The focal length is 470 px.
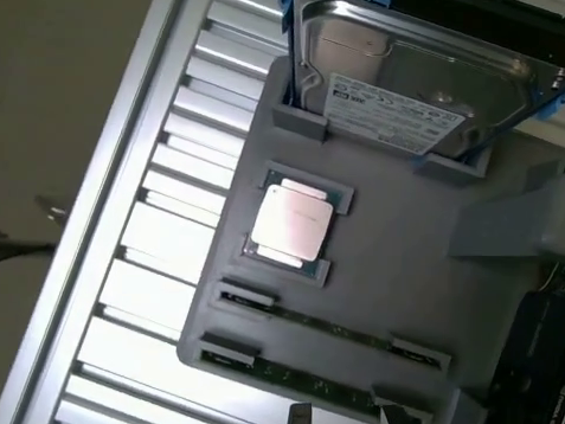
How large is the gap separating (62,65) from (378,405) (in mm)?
1238

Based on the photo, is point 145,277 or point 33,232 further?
point 33,232

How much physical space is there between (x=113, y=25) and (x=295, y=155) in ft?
3.65

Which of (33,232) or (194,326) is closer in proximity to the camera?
(194,326)

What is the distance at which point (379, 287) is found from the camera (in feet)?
0.95

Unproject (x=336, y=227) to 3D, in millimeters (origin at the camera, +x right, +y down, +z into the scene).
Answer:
(35, 10, 294)

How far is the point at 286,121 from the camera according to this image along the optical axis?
11.05 inches

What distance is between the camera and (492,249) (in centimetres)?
21.7

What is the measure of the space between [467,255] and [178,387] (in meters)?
0.20

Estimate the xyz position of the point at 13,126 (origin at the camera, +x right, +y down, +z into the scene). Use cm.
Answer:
(-67.6, -21.5, 122.5)

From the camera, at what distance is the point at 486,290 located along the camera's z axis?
28.6cm

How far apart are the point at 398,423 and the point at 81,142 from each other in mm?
1229

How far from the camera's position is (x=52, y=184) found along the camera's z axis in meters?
1.20

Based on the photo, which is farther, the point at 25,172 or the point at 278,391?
the point at 25,172

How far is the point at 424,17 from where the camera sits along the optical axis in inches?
6.09

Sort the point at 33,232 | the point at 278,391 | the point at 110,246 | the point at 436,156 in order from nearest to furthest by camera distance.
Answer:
1. the point at 436,156
2. the point at 278,391
3. the point at 110,246
4. the point at 33,232

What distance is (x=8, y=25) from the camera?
4.124 ft

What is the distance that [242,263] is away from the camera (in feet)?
0.96

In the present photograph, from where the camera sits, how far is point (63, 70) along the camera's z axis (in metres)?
1.23

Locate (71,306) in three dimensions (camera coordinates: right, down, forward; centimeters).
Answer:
(-13.6, 6.1, 30.6)

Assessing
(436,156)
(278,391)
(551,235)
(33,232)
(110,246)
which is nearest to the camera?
(551,235)

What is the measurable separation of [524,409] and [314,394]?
114mm
